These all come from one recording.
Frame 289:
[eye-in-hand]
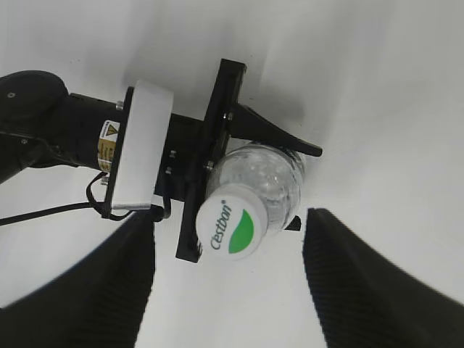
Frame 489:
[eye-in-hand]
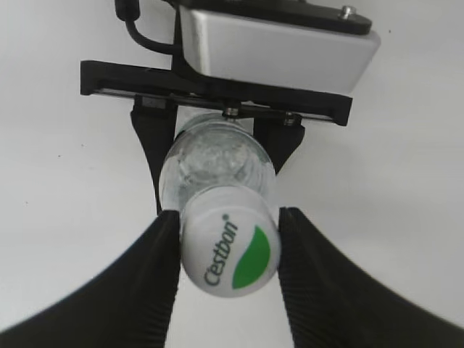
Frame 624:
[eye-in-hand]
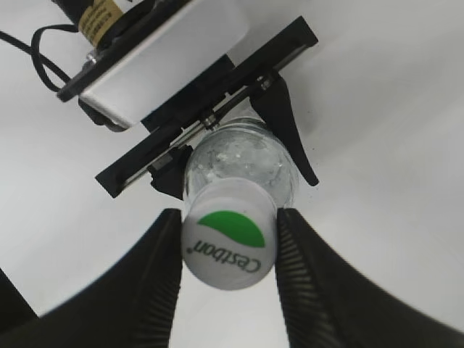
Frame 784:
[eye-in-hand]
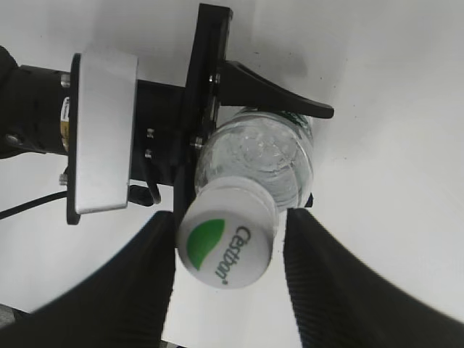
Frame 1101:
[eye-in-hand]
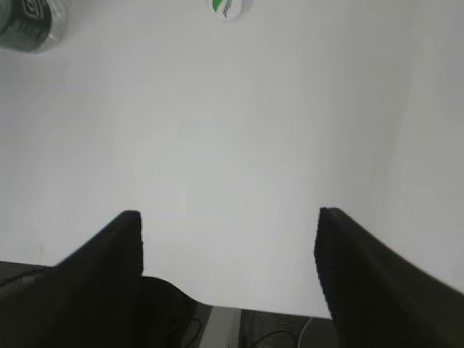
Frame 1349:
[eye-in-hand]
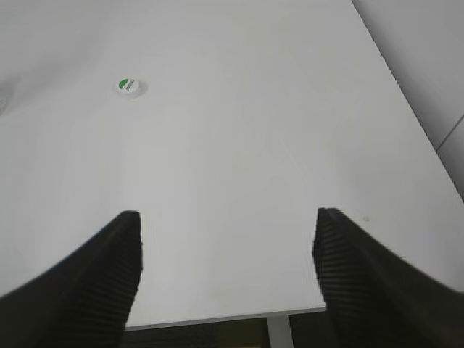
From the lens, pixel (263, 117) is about 418 mm away.
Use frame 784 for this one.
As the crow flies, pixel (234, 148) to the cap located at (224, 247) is 64 mm.
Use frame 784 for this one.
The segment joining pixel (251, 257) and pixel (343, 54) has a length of 190 mm.
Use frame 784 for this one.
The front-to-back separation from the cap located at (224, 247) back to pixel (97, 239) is 252 mm.
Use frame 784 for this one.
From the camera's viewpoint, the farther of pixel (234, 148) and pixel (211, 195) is pixel (234, 148).
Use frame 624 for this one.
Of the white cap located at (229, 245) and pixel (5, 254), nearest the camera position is the white cap located at (229, 245).
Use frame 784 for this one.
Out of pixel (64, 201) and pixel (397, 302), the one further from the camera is pixel (64, 201).
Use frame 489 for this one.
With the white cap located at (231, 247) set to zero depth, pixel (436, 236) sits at 193 mm.
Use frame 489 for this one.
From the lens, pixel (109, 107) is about 271 mm away.
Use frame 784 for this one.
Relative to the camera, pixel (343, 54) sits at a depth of 248 mm.
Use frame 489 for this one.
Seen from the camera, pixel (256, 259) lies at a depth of 99 mm.
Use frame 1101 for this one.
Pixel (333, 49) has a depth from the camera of 314 mm.
